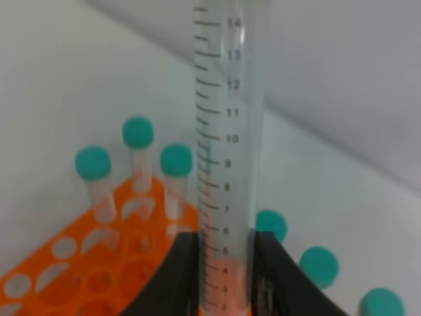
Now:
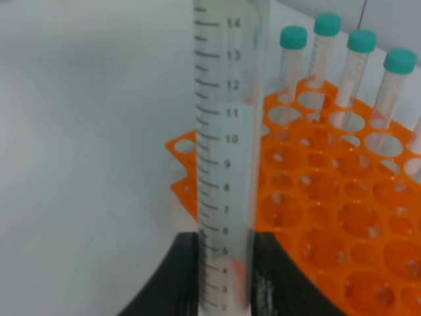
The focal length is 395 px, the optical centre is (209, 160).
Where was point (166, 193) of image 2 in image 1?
out of view
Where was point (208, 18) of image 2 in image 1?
moved
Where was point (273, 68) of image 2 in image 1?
[110, 128]
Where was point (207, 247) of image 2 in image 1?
moved
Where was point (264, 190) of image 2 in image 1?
out of view
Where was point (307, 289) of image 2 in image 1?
on the gripper
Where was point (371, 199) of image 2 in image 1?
out of view
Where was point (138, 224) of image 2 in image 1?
out of view
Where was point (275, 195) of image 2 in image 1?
out of view
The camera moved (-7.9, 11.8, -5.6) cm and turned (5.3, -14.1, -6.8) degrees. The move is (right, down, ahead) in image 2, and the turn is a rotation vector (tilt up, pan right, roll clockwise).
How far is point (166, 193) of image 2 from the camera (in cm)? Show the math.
Same point in image 1: out of view, so can't triangulate
Estimated depth ≈ 35.7 cm
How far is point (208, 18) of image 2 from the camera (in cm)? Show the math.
Same point in image 1: it moved, so can't triangulate
Estimated depth ≈ 8.4 cm
